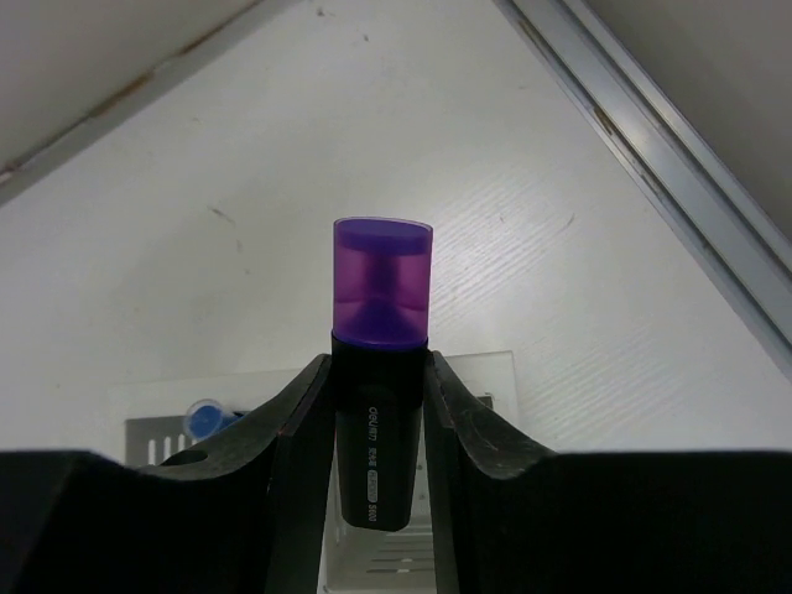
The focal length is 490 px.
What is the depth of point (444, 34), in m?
0.364
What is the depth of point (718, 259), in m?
0.326
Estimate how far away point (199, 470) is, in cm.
6.4
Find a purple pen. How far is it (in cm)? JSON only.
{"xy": [384, 254], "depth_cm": 12.8}
